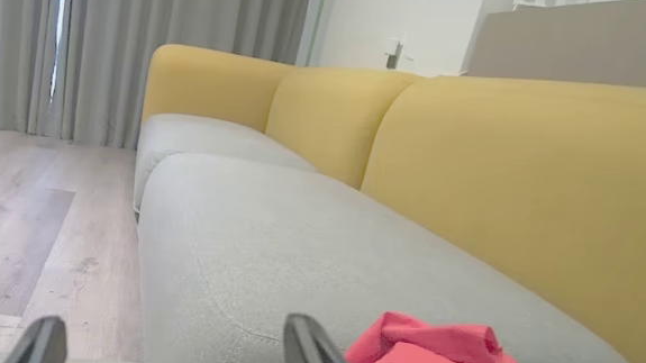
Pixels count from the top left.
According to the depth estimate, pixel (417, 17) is 8 feet from the camera.
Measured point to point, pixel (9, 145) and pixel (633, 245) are 9 feet apart.
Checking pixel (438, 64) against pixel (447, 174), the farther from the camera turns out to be pixel (438, 64).
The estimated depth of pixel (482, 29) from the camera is 6 feet.
